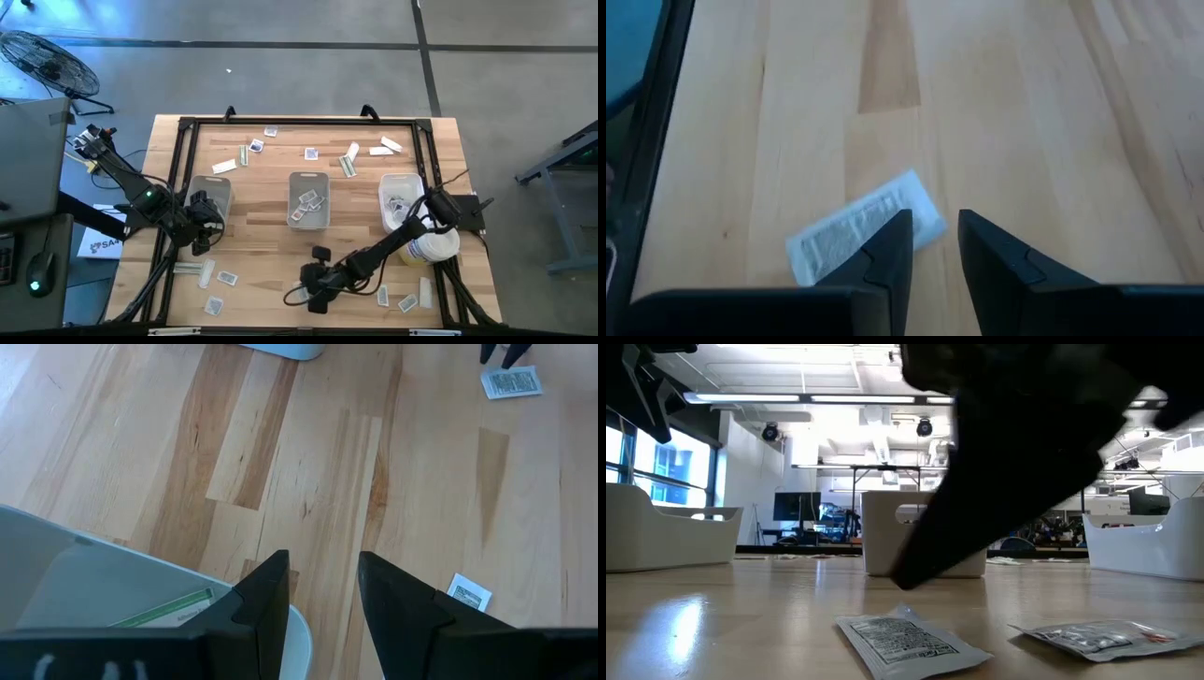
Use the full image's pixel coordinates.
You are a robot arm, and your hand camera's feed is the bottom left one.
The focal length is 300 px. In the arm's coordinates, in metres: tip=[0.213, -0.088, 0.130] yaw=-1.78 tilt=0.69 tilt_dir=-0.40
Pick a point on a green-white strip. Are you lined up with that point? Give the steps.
Green-white strip: at (164, 610)
Spot straight below the gripper: (288, 593)
Gap right in the image ≈ -0.089 m
Gap up in the image ≈ -0.013 m
Image right, in the arm's axes = (cos(yaw), sin(yaw)) = (cos(-1.78), sin(-1.78)) = (-0.208, -0.978)
Image up, in the arm's axes = (-sin(yaw), cos(yaw)) = (0.978, -0.208)
Move = gap right * image right + gap up * image up = -0.089 * (-0.208, -0.978) + (-0.013) * (0.978, -0.208) = (0.006, 0.090) m
Target = tip + move = (0.213, -0.088) + (0.006, 0.090) = (0.219, 0.002) m
Length of the move = sqrt(0.006^2 + 0.090^2) = 0.090 m
Lined up (within 0.02 m)? 0.090 >= 0.02, so no
